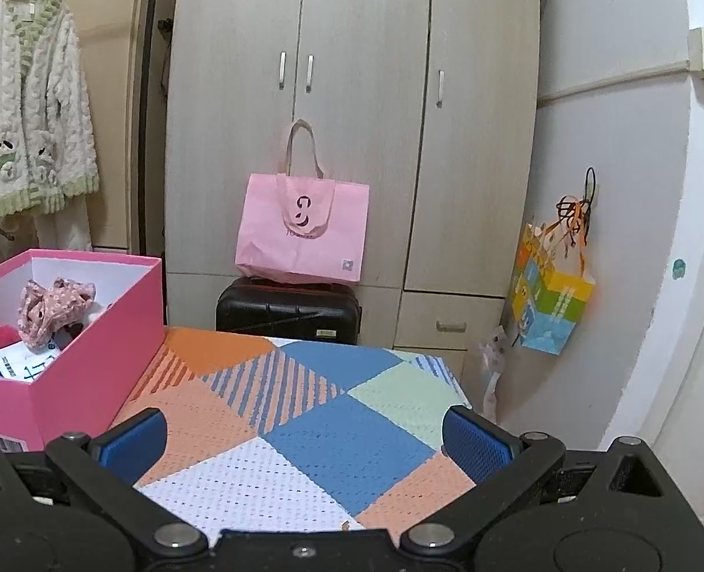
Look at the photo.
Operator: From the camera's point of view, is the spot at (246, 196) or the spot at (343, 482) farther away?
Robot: the spot at (246, 196)
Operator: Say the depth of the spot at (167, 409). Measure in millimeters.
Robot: 389 mm
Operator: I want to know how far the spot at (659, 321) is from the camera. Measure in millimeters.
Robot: 633 mm
